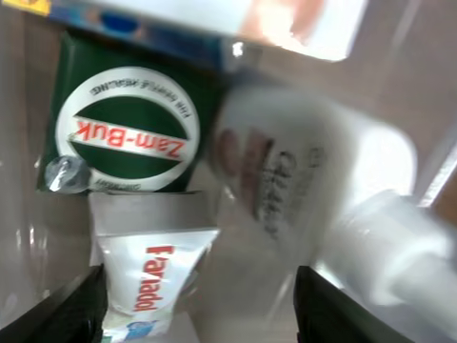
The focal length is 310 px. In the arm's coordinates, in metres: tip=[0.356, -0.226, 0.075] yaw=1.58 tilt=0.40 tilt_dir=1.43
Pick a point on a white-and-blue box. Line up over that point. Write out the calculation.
White-and-blue box: pixel (229, 19)
Where the gripper would land: (155, 196)
Error right in the image ≈ 0.011 m
Error up in the image ≈ 0.072 m
Image right, in the arm's axes = (cos(yaw), sin(yaw)) = (cos(1.58), sin(1.58)) = (-0.009, 1.000)
Image up, in the arm's axes = (-sin(yaw), cos(yaw)) = (-1.000, -0.009)
Move = error right × image right + error up × image up = 0.011 × (-0.009, 1.000) + 0.072 × (-1.000, -0.009) = (-0.072, 0.010) m
Target = tip + move = (0.356, -0.226) + (-0.072, 0.010) = (0.284, -0.216) m
Distance to move = √((-0.072)² + 0.010²) = 0.073 m
Lined up to begin with (within 0.02 m)? 0.073 ≥ 0.02, so no
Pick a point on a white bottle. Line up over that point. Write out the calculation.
White bottle: pixel (315, 191)
Where the gripper would land: (155, 196)
Error right in the image ≈ 0.033 m
Error up in the image ≈ 0.028 m
Image right, in the arm's axes = (cos(yaw), sin(yaw)) = (cos(1.58), sin(1.58)) = (-0.009, 1.000)
Image up, in the arm's axes = (-sin(yaw), cos(yaw)) = (-1.000, -0.009)
Move = error right × image right + error up × image up = 0.033 × (-0.009, 1.000) + 0.028 × (-1.000, -0.009) = (-0.028, 0.033) m
Target = tip + move = (0.356, -0.226) + (-0.028, 0.033) = (0.328, -0.193) m
Distance to move = √((-0.028)² + 0.033²) = 0.043 m
Lined up to begin with (within 0.02 m)? 0.043 ≥ 0.02, so no
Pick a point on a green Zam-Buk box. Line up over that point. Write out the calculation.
Green Zam-Buk box: pixel (129, 129)
Where the gripper would land: (155, 196)
Error right in the image ≈ -0.007 m
Error up in the image ≈ 0.029 m
Image right, in the arm's axes = (cos(yaw), sin(yaw)) = (cos(1.58), sin(1.58)) = (-0.009, 1.000)
Image up, in the arm's axes = (-sin(yaw), cos(yaw)) = (-1.000, -0.009)
Move = error right × image right + error up × image up = -0.007 × (-0.009, 1.000) + 0.029 × (-1.000, -0.009) = (-0.029, -0.007) m
Target = tip + move = (0.356, -0.226) + (-0.029, -0.007) = (0.327, -0.233) m
Distance to move = √((-0.029)² + (-0.007)²) = 0.030 m
Lined up to begin with (within 0.02 m)? 0.030 ≥ 0.02, so no
